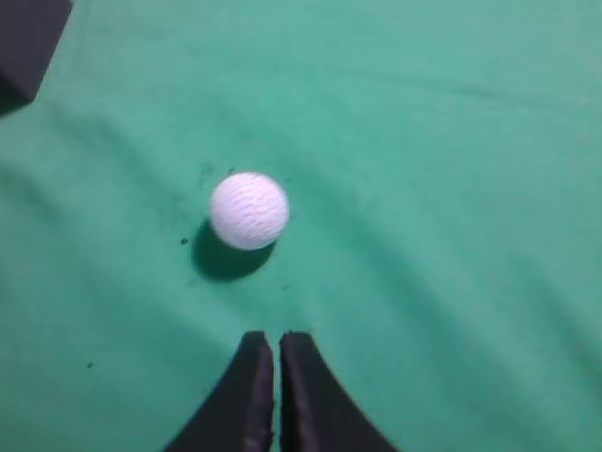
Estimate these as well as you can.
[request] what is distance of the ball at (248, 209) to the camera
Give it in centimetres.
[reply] 27.6 centimetres
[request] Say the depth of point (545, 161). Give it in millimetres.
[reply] 303 millimetres
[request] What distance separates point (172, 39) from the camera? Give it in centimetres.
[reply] 35.5 centimetres
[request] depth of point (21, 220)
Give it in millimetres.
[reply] 320 millimetres
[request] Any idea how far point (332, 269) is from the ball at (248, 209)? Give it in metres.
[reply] 0.056 metres
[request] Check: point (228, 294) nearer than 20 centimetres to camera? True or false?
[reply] false
